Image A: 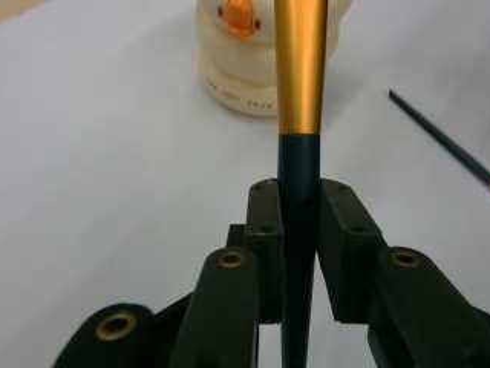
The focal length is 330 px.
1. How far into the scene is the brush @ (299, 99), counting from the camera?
~8 cm
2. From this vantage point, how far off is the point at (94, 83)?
~27 cm
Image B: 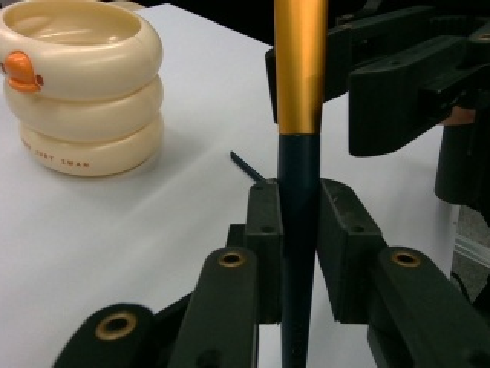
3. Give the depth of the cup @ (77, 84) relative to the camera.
~20 cm
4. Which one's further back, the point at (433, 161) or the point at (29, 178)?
The point at (433, 161)
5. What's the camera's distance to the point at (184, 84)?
~38 cm
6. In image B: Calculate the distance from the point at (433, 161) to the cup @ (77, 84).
~34 cm
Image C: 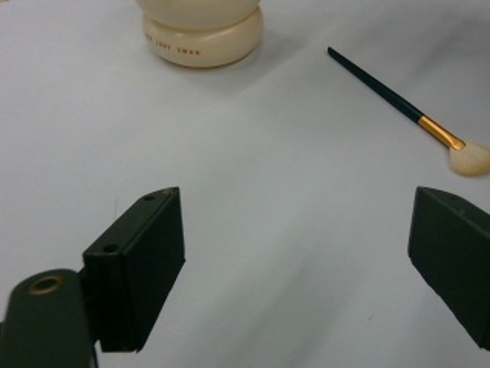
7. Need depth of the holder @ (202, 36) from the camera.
~26 cm
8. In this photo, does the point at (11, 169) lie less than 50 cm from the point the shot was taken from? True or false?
True
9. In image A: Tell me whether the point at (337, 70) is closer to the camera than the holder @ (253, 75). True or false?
False
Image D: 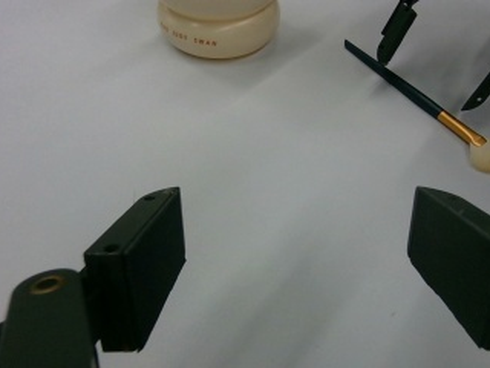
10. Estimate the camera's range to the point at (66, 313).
~6 cm
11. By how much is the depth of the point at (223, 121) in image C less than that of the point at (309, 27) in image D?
6 cm
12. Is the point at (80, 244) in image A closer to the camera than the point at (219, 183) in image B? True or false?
True
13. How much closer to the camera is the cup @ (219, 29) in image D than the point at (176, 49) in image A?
5 cm
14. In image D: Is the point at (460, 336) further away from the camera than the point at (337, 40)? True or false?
False
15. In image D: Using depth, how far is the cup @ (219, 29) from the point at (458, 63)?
~21 cm
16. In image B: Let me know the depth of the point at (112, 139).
~24 cm
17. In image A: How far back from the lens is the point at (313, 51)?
~8 cm
